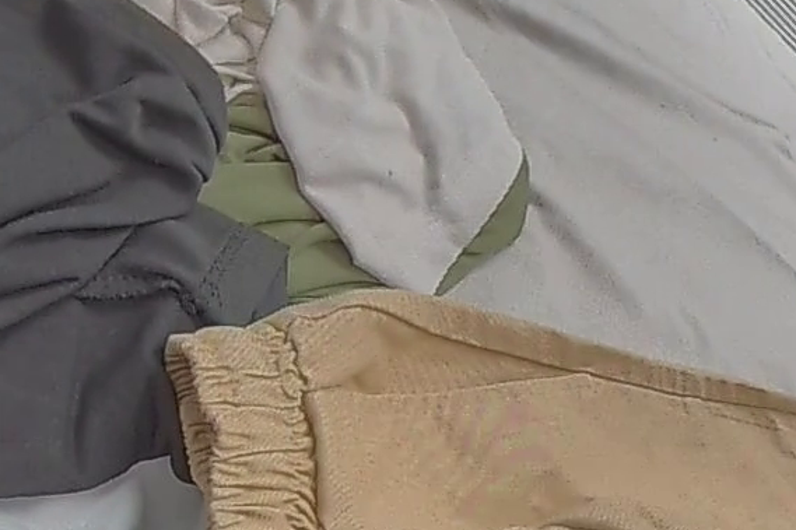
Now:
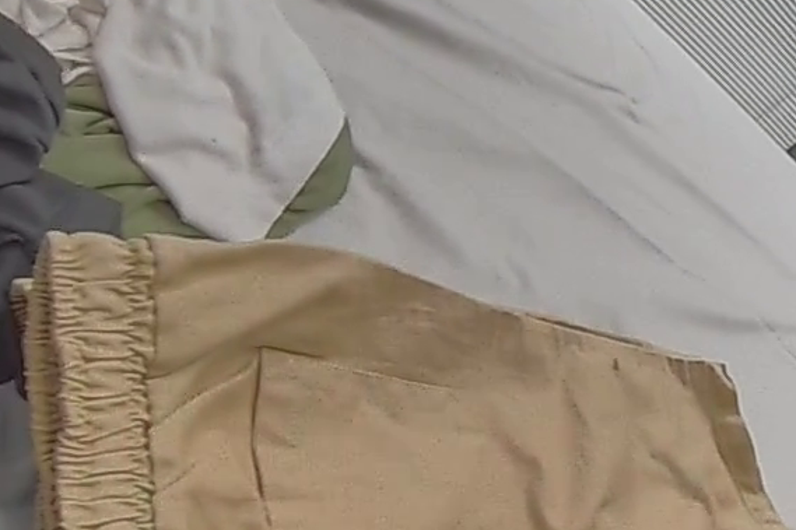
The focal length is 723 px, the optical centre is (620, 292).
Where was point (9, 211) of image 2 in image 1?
[162, 253]
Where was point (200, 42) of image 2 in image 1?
[374, 62]
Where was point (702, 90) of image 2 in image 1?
out of view
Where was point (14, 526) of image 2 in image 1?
out of view
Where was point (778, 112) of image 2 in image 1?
out of view
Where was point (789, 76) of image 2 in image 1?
out of view
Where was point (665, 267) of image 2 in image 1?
out of view
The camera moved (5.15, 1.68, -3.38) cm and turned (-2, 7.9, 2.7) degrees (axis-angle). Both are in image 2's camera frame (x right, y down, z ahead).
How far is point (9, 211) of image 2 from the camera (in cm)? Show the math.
Same point in image 1: (162, 253)
Lens distortion: too large to triangulate
Depth by eye ≈ 20.1 cm
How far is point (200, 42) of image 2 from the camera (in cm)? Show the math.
Same point in image 1: (374, 62)
Lens distortion: too large to triangulate
Depth by eye ≈ 30.6 cm
